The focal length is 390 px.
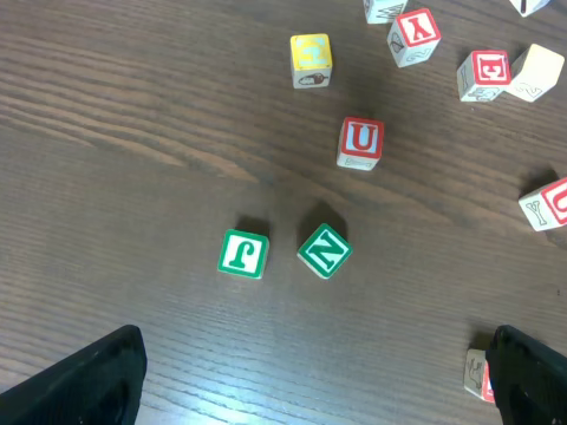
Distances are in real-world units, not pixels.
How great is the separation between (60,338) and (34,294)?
1.53 inches

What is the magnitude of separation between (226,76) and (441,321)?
26.6cm

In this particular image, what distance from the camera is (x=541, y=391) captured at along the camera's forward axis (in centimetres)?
6.5

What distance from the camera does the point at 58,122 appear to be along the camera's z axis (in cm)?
32.4

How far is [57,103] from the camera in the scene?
0.33m

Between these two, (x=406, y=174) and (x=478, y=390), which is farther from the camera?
(x=406, y=174)

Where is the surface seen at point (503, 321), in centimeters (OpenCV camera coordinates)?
(17.4, 8.6, 28.8)

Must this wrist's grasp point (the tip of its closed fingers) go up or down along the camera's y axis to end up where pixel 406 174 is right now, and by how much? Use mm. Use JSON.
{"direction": "up", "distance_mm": 66}

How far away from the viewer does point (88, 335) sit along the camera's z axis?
29.4cm

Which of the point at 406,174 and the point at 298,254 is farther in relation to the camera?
the point at 406,174

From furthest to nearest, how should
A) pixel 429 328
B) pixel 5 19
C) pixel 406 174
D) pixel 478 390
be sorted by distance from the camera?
pixel 5 19, pixel 406 174, pixel 429 328, pixel 478 390

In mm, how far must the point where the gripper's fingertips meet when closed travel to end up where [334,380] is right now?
213

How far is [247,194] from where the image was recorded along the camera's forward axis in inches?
12.22

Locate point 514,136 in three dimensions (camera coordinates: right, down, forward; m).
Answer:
(0.199, -0.066, 0.315)

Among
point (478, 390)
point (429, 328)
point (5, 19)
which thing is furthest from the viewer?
point (5, 19)

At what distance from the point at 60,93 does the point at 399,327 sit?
0.33m

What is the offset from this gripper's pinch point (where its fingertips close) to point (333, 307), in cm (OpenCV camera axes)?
(3.2, 3.9, 19.8)

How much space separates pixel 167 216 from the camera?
30.9cm

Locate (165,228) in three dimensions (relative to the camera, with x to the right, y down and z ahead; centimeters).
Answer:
(-9.1, 1.2, 30.7)

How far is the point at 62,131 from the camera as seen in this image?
0.32 meters

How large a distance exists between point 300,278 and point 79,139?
21.0 centimetres

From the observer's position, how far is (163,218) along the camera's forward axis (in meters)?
0.31

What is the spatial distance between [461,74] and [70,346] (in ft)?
1.24

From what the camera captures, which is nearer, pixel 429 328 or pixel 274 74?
pixel 429 328

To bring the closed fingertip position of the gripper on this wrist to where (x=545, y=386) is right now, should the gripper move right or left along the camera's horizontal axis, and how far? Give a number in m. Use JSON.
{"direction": "right", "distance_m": 0.040}

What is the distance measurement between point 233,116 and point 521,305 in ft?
0.92

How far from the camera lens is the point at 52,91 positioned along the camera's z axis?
329 mm
